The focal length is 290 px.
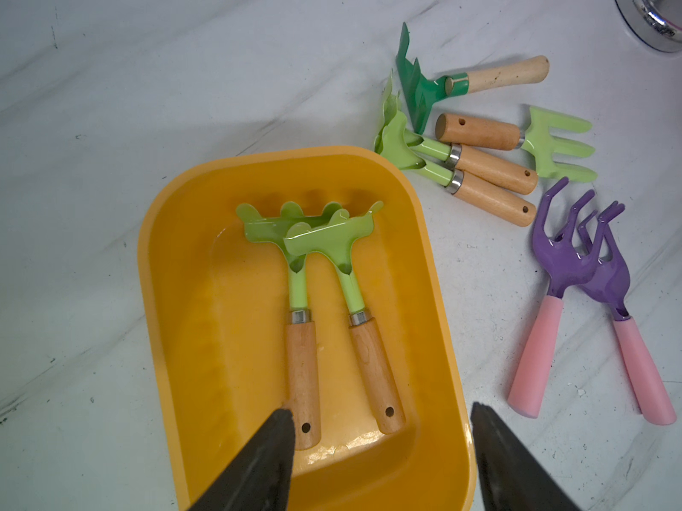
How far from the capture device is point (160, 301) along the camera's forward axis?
17.1 centimetres

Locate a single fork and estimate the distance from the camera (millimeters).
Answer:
(559, 146), 269 millimeters

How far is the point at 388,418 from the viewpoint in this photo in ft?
0.704

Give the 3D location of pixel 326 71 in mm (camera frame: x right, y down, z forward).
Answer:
(-10, -148, 250)

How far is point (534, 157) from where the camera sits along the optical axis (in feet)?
0.883

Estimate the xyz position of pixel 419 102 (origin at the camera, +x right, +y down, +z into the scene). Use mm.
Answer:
(69, -125, 244)

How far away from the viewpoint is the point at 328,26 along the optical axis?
254mm

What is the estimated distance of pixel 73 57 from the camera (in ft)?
0.749

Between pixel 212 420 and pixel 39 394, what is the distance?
0.355 ft

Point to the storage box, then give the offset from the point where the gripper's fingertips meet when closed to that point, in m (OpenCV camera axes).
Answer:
[218,354], offset (-0.098, 0.016, 0.123)

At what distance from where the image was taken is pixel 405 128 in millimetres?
247

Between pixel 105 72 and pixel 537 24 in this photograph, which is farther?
pixel 537 24

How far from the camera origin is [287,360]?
0.212m

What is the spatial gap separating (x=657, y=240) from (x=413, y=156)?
304 millimetres

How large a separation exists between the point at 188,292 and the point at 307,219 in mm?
93

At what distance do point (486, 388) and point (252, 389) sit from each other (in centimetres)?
19.8

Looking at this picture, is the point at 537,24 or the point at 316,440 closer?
the point at 316,440

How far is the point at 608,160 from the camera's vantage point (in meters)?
0.282
